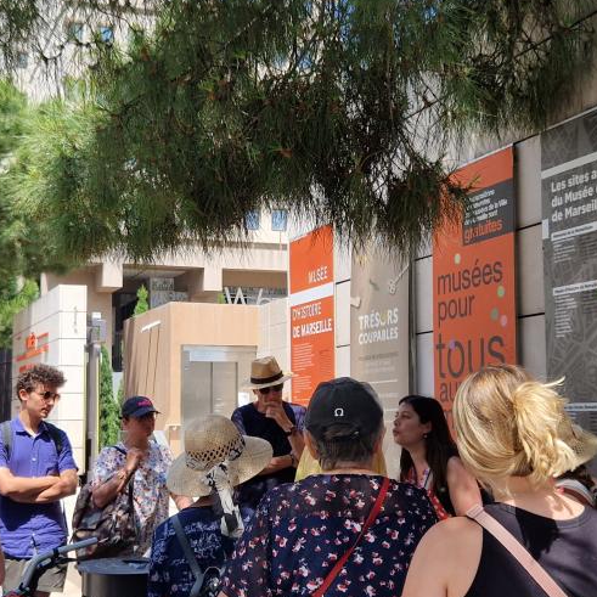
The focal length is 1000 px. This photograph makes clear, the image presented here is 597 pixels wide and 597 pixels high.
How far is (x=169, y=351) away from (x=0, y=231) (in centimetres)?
566

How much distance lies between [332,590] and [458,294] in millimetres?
4558

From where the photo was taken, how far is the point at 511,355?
6.13 metres

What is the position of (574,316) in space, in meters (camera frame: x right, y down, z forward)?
(1.52, 0.10, 5.52)

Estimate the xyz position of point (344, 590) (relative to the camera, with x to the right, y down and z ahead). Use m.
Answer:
(0.11, 0.71, 2.42)

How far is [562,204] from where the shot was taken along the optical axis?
5.69 metres

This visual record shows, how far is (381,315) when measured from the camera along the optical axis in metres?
7.99

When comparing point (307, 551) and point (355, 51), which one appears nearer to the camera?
point (307, 551)

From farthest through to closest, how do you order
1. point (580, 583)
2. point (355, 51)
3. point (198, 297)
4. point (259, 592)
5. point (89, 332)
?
point (198, 297)
point (89, 332)
point (355, 51)
point (259, 592)
point (580, 583)

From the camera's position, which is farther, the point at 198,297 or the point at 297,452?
the point at 198,297

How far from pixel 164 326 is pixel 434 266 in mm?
21005

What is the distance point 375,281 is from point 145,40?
3967 millimetres

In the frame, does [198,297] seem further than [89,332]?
Yes

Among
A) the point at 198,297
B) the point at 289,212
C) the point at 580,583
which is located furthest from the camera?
the point at 198,297

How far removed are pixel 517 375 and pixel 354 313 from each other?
6.40 metres

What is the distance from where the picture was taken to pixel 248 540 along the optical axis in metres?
2.49

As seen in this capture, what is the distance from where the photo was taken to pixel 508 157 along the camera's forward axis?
6211 mm

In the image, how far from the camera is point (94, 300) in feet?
115

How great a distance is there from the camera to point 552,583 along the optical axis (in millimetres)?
1991

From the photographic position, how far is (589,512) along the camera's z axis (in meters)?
2.13

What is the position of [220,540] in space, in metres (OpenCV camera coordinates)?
(-0.27, 0.85, 3.48)

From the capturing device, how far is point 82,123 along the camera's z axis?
205 inches

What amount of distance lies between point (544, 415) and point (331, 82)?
8.72ft
